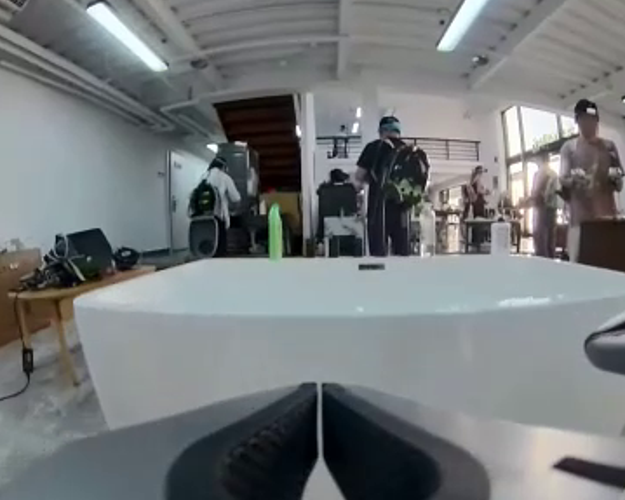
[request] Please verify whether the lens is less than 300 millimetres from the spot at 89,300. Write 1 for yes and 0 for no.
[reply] 0
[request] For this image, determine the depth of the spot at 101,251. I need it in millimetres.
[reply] approximately 1286 millimetres
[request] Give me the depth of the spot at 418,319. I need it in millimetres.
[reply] approximately 386 millimetres
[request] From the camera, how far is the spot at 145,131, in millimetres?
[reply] approximately 3674 millimetres
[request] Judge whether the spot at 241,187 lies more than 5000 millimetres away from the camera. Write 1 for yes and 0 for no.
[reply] 0
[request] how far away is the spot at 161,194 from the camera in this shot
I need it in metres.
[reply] approximately 4.247 metres
